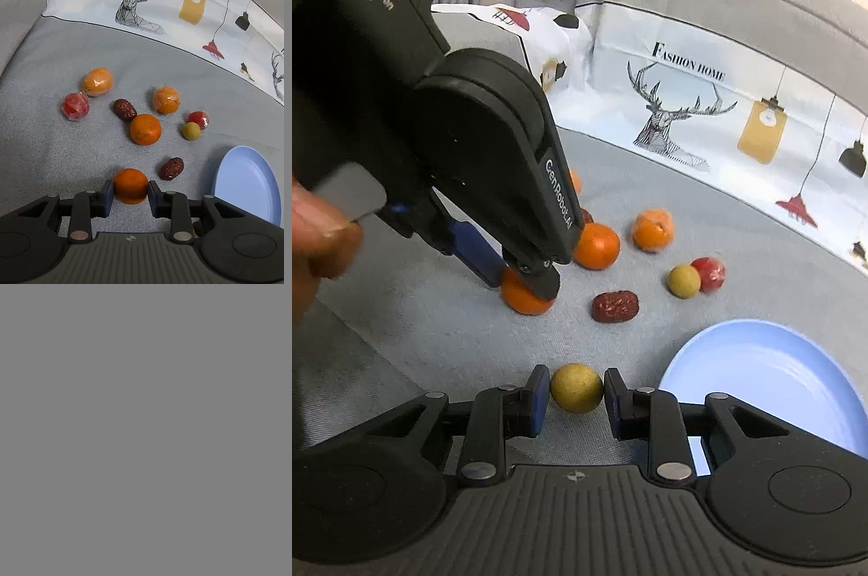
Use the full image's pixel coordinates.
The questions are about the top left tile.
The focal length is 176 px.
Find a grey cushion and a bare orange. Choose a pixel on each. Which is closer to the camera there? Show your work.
Grey cushion: at (31, 137), depth ≈ 17.2 cm
Bare orange: at (130, 186), depth ≈ 14.1 cm
Depths: 14.1 < 17.2
Closer to the camera: bare orange
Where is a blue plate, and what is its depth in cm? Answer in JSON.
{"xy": [252, 187], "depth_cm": 24.9}
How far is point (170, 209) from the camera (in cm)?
9.7
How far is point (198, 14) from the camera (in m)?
0.353
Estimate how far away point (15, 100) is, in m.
0.181
